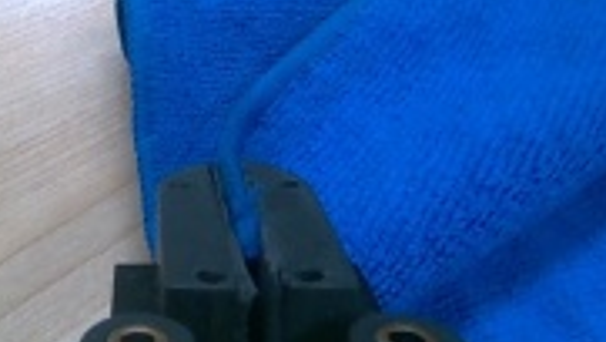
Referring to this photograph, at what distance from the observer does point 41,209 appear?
0.153 meters

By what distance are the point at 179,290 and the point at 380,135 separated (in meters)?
0.073

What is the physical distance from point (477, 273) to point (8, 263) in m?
0.096

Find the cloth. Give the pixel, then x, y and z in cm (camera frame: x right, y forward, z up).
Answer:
(584, 119), at (5.1, 15.0, 1.0)

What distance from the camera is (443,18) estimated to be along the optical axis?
16.6 cm

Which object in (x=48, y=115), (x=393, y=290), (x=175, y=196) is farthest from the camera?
(x=48, y=115)

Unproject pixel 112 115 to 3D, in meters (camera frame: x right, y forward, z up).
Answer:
(-0.047, 0.174, 0.014)

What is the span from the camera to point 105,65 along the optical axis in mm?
185

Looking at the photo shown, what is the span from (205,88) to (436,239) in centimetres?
6.6

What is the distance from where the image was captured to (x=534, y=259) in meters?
0.162

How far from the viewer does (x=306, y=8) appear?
18.5 cm

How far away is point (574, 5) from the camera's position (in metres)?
0.174

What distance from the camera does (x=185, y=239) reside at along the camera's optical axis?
8.9cm

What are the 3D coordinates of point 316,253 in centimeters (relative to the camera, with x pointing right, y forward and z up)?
(0.1, 8.6, -0.9)

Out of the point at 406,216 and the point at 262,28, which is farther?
the point at 262,28

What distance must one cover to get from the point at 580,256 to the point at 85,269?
4.09 inches

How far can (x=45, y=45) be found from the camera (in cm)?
18.5

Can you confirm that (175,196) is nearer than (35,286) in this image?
Yes
